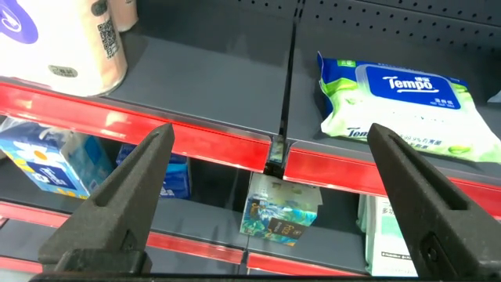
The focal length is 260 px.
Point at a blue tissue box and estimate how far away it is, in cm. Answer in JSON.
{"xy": [176, 187], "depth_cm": 60.8}
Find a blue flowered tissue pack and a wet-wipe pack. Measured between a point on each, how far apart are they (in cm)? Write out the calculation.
Blue flowered tissue pack: at (59, 156), depth ≈ 48.7 cm
Wet-wipe pack: at (418, 102), depth ≈ 27.1 cm
Difference in the image plane ≈ 55.1 cm
Depth difference = 48.7 − 27.1 = 21.6 cm
Distance = √(difference in the image plane² + depth difference²) = √(55.1² + 21.6²) = 59.2 cm
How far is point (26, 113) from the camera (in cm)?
29.1
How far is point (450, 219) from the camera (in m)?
0.07
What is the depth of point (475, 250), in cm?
6.3
